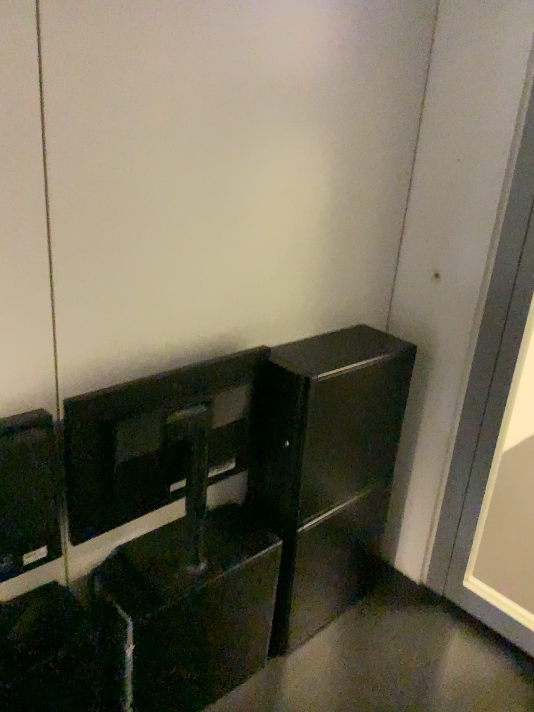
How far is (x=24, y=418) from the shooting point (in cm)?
129

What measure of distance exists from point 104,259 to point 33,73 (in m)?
0.37

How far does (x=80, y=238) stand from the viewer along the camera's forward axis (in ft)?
4.12

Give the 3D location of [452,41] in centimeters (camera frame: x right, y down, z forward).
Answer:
(51, -87, 171)

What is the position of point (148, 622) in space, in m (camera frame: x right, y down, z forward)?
(-0.29, 0.65, 1.55)

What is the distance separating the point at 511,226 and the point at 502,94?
35 cm

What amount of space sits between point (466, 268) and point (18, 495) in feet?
4.37

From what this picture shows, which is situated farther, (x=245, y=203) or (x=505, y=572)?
(x=505, y=572)

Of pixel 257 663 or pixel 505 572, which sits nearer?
pixel 257 663

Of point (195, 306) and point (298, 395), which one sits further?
point (298, 395)

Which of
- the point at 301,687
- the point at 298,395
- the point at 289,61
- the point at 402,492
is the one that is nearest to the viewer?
the point at 289,61

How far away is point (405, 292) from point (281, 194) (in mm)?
627

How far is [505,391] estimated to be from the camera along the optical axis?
6.12 feet

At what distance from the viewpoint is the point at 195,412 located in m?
1.47

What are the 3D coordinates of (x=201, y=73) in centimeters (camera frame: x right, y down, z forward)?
(-14, -59, 130)

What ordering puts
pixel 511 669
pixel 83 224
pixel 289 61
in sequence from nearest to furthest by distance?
pixel 83 224
pixel 289 61
pixel 511 669

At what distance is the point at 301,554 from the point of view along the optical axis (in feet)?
6.02

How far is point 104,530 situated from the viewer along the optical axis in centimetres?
161

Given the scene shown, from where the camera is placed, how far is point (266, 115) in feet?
4.77

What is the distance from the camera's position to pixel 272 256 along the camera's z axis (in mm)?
1630

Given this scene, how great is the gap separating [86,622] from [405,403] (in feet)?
3.82

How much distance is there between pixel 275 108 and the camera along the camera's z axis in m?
1.46

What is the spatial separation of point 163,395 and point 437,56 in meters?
1.22
